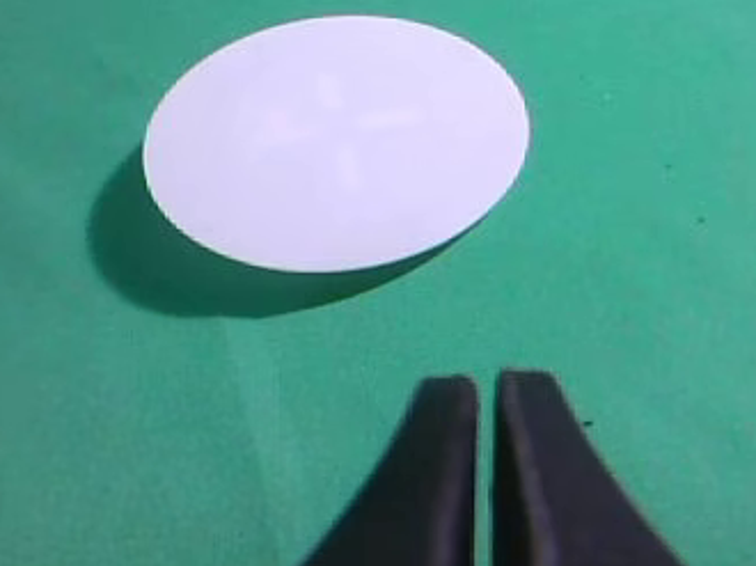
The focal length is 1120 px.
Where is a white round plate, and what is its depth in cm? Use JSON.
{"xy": [337, 143], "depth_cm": 34.4}
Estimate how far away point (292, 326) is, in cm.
29.9
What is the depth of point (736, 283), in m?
0.285
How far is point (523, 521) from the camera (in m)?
0.088
